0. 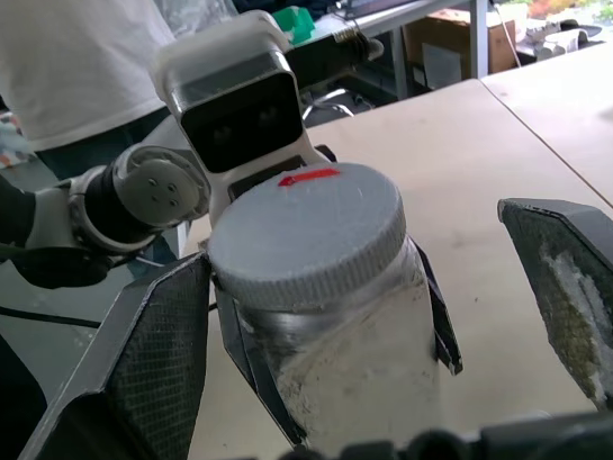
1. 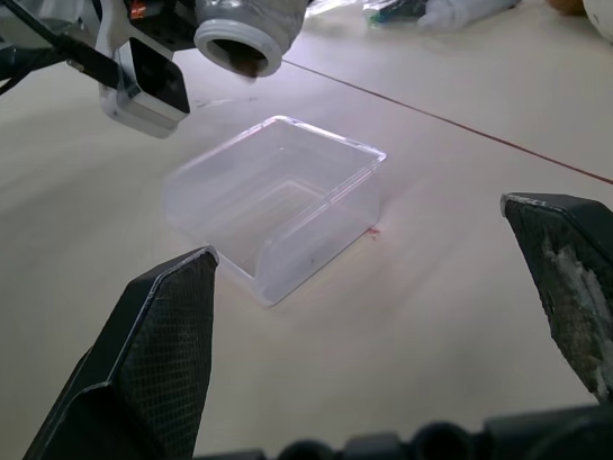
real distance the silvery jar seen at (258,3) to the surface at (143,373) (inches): 7
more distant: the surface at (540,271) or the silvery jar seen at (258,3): silvery jar seen at (258,3)
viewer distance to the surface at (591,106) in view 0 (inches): 18
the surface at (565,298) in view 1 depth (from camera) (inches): 3
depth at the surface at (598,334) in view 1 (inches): 3
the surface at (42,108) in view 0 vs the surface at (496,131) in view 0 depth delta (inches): 20
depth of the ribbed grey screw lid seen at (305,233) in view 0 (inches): 4
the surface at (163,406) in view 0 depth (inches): 3
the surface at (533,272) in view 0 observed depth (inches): 3
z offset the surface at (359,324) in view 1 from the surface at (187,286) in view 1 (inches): 5
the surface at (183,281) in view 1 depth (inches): 3
